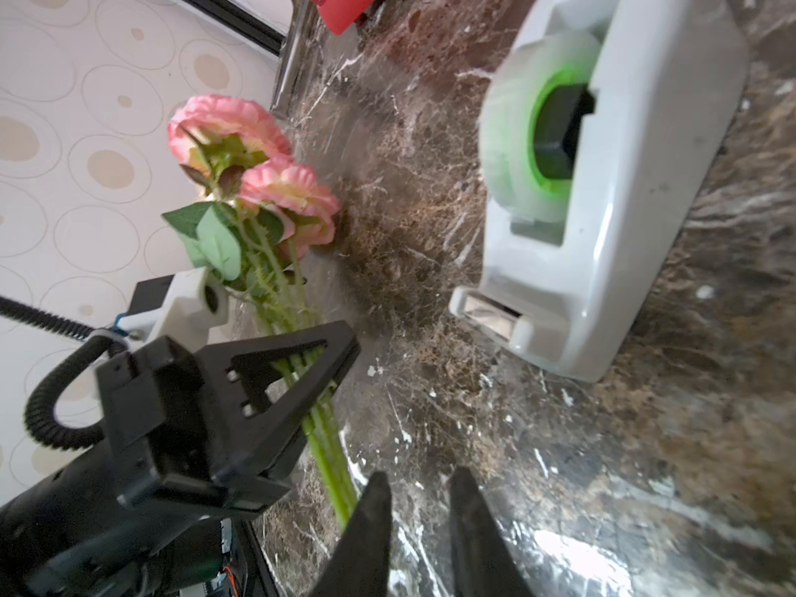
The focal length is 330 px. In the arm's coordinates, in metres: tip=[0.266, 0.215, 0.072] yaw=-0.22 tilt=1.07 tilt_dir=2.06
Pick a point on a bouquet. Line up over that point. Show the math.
Bouquet: pixel (263, 212)
Spot straight below the gripper: (545, 461)
Error right in the image ~ -0.157 m
Error up in the image ~ 0.140 m
Image right, in the arm's axes = (cos(yaw), sin(yaw)) = (cos(-0.22), sin(-0.22)) = (0.976, -0.218)
Image up, in the arm's axes = (-sin(yaw), cos(yaw)) = (0.218, 0.976)
Move = error right * image right + error up * image up = -0.157 * (0.976, -0.218) + 0.140 * (0.218, 0.976) = (-0.123, 0.171) m
New position = tip + move = (0.266, 0.215) + (-0.123, 0.171) = (0.143, 0.386) m
Distance to move = sqrt((-0.123)**2 + 0.171**2) = 0.211 m
Lined up already (within 0.02 m)? 0.211 >= 0.02, so no
